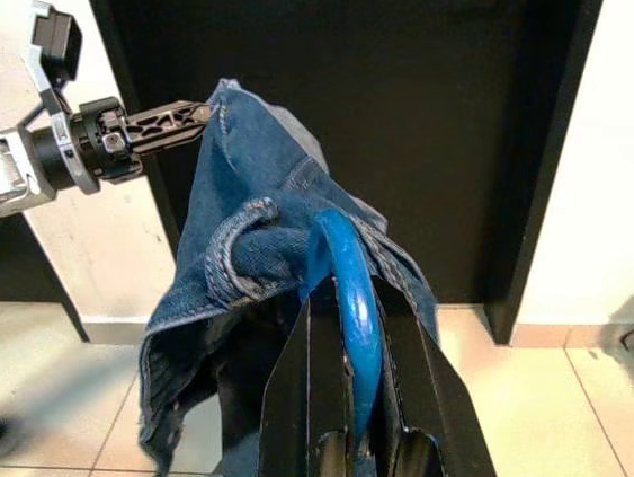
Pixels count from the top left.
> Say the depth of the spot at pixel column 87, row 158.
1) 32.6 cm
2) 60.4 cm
1
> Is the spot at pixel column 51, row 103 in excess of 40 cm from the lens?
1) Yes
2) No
2
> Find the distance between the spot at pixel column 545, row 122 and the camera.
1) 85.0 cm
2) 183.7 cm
1
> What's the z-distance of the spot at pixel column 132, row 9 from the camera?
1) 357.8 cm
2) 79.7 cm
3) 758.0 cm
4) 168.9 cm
2
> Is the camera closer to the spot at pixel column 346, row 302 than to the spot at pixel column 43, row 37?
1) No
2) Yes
2
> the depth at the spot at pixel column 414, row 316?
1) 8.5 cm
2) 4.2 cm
1
